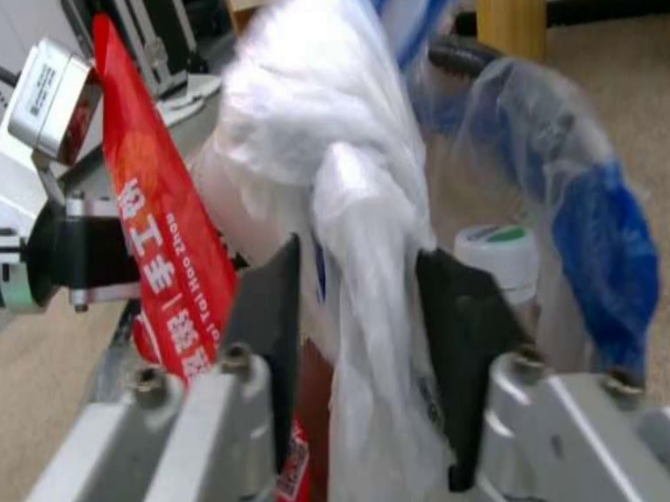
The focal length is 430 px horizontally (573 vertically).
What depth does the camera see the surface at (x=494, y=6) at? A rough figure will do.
29 inches
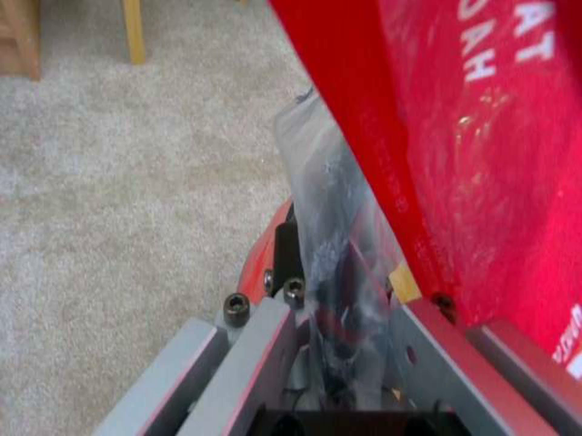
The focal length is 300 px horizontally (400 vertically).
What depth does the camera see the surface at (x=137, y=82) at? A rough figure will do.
23 inches
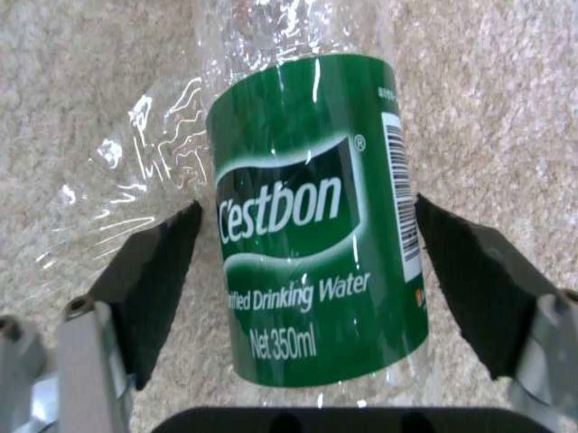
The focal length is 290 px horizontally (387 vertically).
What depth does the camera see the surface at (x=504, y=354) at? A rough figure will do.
3 inches
